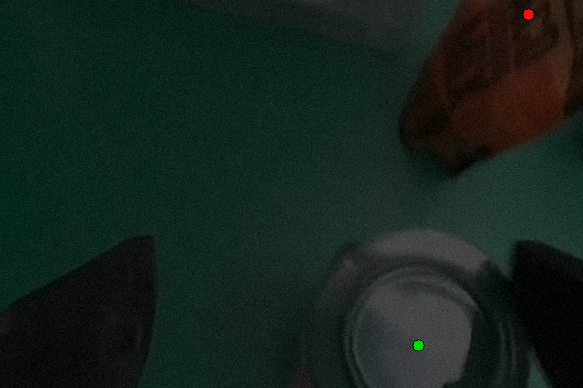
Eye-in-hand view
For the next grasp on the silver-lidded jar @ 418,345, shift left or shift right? Right.
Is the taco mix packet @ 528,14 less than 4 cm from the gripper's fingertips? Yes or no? No.
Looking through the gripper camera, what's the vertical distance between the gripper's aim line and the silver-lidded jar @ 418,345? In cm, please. 1.1 cm down.
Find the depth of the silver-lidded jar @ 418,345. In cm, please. 10.2 cm.
